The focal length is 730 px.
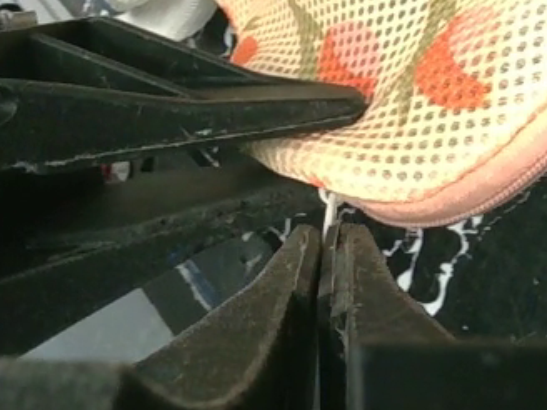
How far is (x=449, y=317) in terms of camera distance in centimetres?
29.0

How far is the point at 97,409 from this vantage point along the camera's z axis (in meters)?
0.034

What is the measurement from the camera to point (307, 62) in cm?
19.3

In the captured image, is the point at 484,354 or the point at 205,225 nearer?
the point at 484,354

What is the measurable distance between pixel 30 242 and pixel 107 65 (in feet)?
0.142

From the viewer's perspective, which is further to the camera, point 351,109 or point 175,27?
point 175,27

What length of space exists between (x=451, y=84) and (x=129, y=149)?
0.066 meters

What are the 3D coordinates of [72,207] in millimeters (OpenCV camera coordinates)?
(-44, 0, 170)

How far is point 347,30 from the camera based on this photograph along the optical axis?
7.15 inches

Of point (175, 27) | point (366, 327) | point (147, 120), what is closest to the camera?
point (366, 327)

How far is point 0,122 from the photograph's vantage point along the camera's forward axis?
0.138 metres

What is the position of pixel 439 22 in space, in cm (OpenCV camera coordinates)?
(3.6, -4.0, 15.3)

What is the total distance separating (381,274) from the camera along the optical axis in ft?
0.366

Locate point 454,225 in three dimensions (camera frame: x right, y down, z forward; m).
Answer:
(0.072, 0.008, 0.283)

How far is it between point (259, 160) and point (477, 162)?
62mm

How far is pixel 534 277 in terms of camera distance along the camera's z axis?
0.833 feet

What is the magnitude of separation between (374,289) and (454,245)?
19.0 centimetres

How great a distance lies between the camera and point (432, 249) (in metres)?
0.294

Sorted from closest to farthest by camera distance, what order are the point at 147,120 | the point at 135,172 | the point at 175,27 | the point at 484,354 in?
the point at 484,354 < the point at 147,120 < the point at 135,172 < the point at 175,27

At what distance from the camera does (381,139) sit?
5.98 inches

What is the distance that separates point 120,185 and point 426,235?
15.5 centimetres

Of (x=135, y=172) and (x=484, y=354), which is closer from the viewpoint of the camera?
(x=484, y=354)

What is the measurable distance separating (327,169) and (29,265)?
0.063 m
